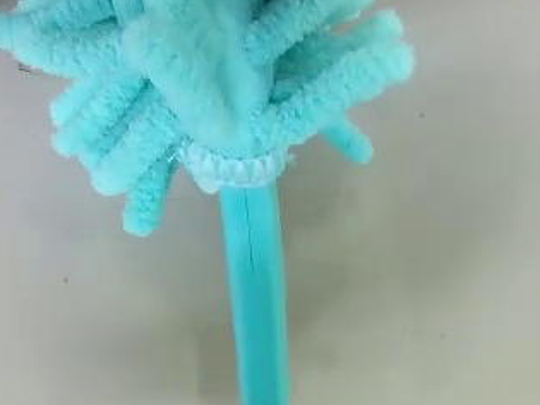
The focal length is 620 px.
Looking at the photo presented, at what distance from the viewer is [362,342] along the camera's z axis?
17.9 centimetres

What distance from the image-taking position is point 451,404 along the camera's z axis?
0.600ft

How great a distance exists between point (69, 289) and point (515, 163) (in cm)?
13.4

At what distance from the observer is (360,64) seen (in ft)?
0.355

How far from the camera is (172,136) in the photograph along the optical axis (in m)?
0.114

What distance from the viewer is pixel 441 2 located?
0.156 meters

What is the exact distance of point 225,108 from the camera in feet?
0.353

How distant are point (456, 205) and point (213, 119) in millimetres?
87

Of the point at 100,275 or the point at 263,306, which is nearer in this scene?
the point at 263,306

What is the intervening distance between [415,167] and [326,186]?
2.5 cm

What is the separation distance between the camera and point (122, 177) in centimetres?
11.9

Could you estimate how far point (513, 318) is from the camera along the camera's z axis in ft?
0.574

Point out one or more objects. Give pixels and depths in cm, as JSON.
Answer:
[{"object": "teal fluffy duster", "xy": [258, 333], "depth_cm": 11.6}]

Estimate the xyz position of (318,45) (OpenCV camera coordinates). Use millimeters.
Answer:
(9, -29, 113)

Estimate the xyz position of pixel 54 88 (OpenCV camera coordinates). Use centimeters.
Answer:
(-6.0, -3.3, 16.7)

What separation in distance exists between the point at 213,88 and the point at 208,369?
10.5 centimetres

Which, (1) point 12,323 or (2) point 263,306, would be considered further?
(1) point 12,323
